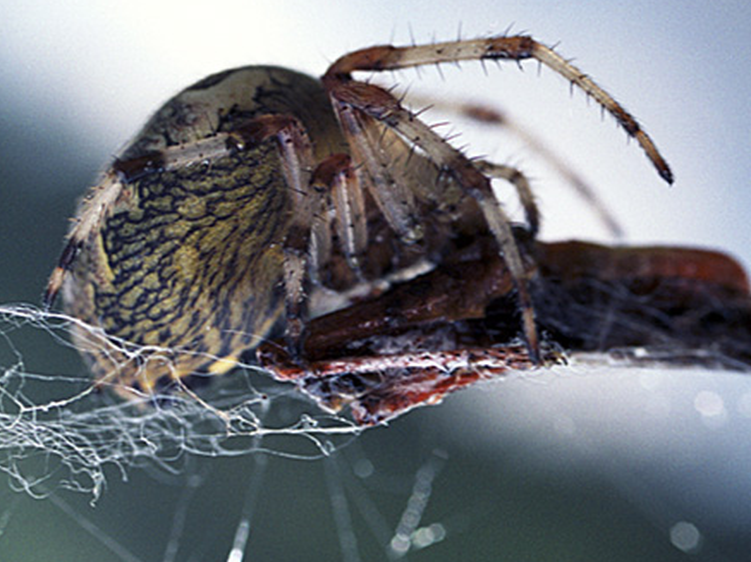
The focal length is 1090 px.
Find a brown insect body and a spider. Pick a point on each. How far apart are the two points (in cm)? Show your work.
Brown insect body: at (569, 318), depth ≈ 4.2 cm
Spider: at (293, 215), depth ≈ 4.7 cm
Difference in the image plane ≈ 1.1 cm
Depth difference = 4.7 − 4.2 = 0.5 cm
Total distance = √(difference in the image plane² + depth difference²) = √(1.1² + 0.5²) = 1.2 cm
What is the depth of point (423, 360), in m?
0.042
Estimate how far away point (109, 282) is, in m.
0.047
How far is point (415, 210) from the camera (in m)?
0.051
